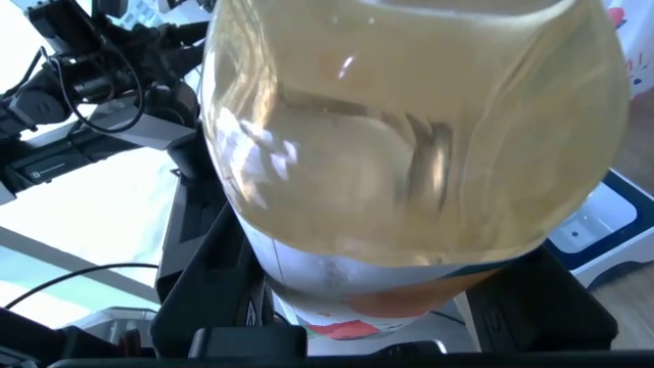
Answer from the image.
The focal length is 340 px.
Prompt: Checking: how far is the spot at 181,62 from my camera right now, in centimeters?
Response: 47.4 cm

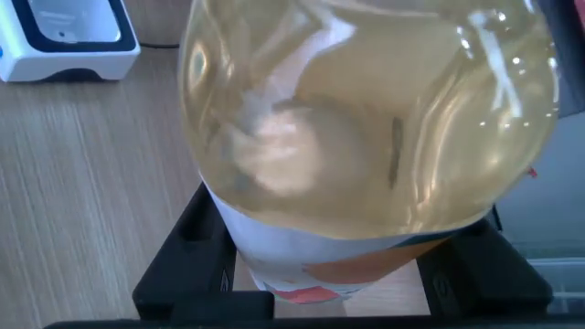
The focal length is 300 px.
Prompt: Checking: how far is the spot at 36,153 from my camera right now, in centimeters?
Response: 29.2 cm

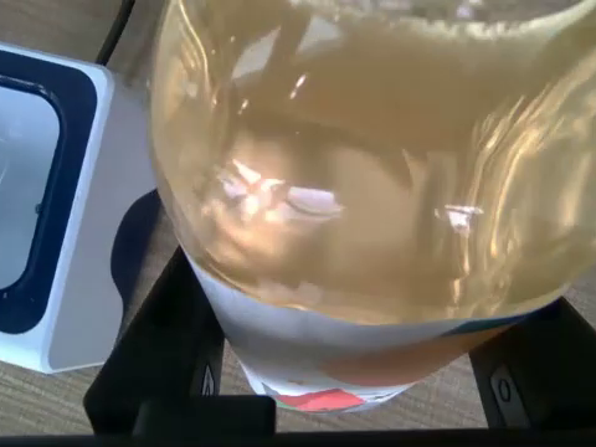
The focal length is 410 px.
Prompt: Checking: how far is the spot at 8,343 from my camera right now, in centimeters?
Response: 12.9 cm

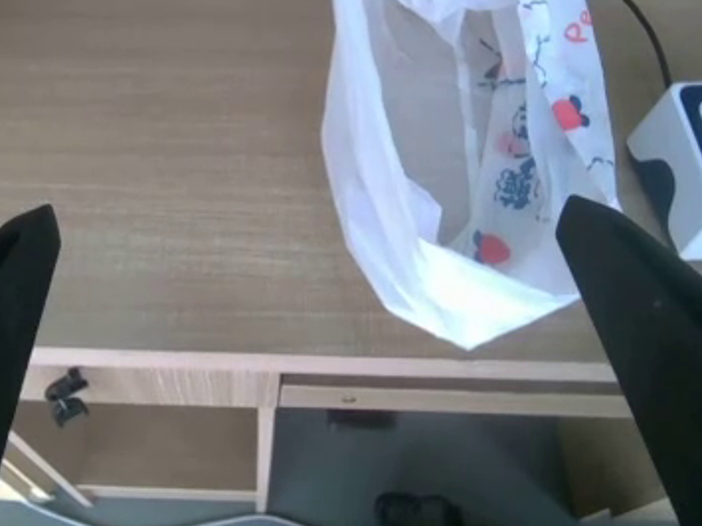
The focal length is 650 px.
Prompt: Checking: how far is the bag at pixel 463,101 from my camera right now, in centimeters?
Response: 53.6 cm

